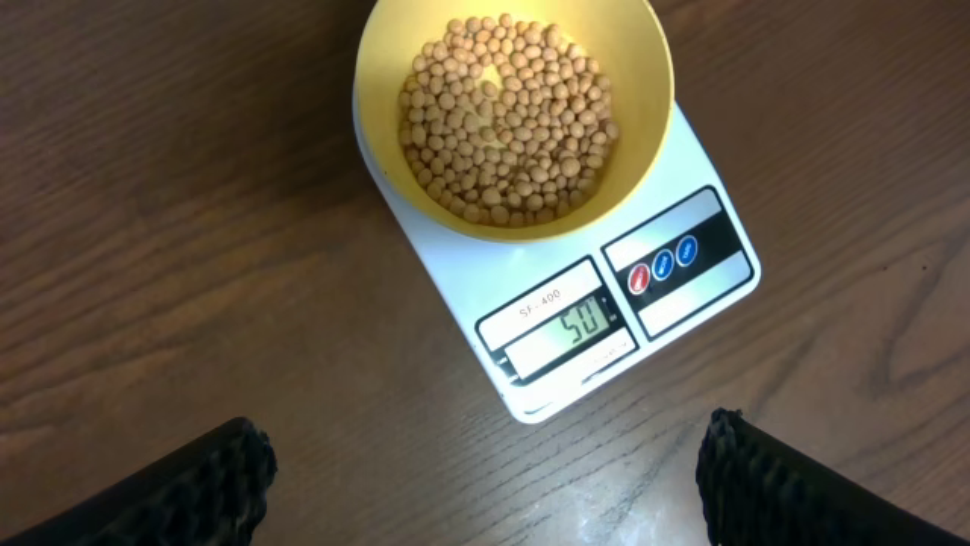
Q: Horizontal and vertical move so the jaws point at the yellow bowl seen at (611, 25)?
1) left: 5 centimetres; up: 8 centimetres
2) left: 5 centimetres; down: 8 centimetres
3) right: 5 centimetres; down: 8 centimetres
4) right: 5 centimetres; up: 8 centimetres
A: 4
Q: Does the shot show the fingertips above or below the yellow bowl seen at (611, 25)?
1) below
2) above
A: 1
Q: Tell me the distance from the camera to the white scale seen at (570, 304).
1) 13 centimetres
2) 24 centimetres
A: 2
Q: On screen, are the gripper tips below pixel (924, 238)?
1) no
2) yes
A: 2
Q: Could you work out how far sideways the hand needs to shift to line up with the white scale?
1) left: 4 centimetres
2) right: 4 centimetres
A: 2
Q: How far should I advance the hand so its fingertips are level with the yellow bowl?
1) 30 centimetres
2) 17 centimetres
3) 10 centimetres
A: 2
